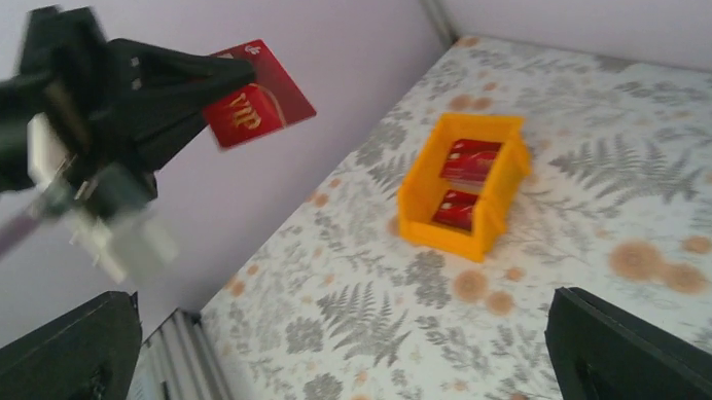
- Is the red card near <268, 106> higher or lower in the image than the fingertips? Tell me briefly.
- The red card near <268, 106> is higher in the image.
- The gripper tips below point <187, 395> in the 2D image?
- No.
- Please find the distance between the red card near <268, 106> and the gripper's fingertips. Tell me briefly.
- Distance is 6.2 inches.
